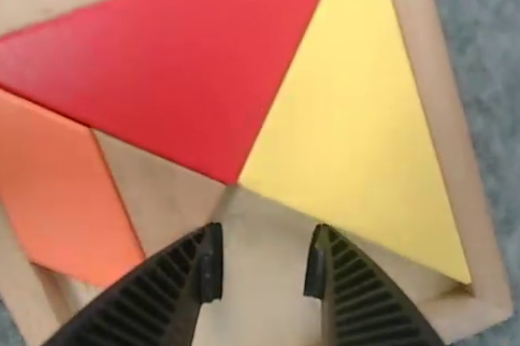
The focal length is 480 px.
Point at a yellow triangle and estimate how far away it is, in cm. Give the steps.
Position in the image: (344, 152)
Opposite edges: (256, 143), (418, 96)
Size in pixels = sqrt((418 - 256)**2 + (143 - 96)**2) = 169 px
True size ~ 4.3 cm
Depth = focal length * true size / size in pixels = 480 * 4.3 / 169 = 12.2 cm
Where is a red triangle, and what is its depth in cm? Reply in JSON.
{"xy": [172, 66], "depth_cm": 12.1}
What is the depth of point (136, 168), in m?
0.125
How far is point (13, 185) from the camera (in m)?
0.122
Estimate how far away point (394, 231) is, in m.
0.131
